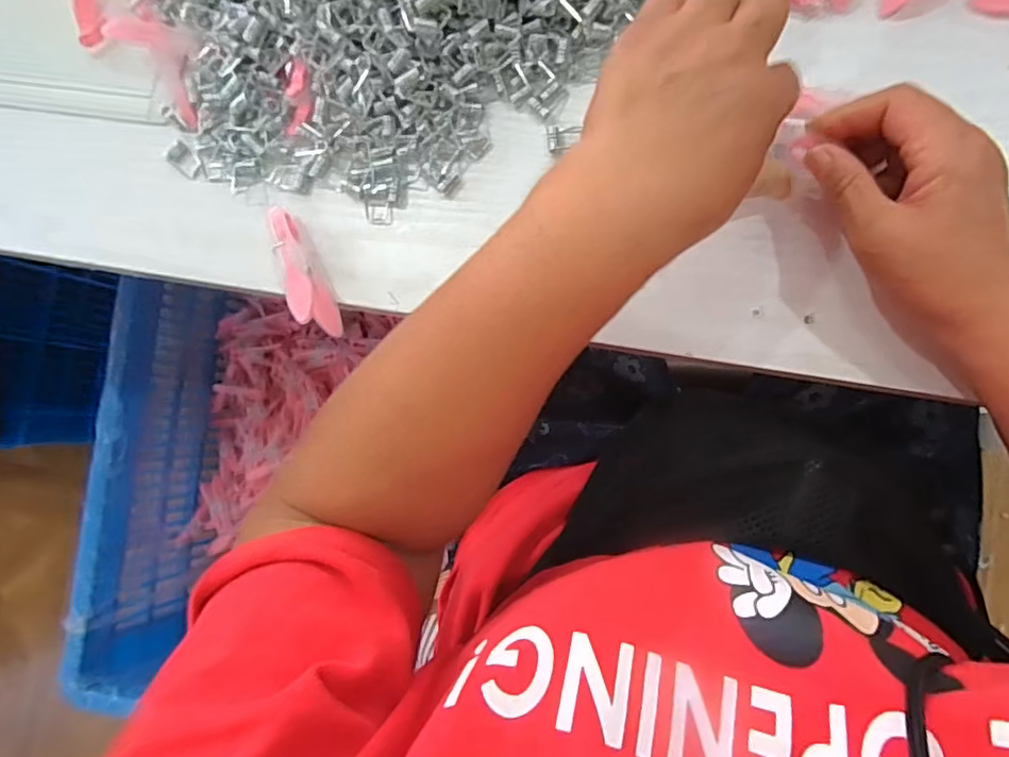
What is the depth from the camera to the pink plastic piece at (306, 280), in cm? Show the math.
Edge pixels: (278, 207), (326, 333)
Actual span parallel to the image plane ≈ 7.6 cm
Span in pixels = sqrt((326 - 278)^2 + (333 - 207)^2) = 135 px
Focal length ≈ 610 px
Distance = focal length * actual span / span in pixels = 610 * 7.6 / 135 = 34.3 cm
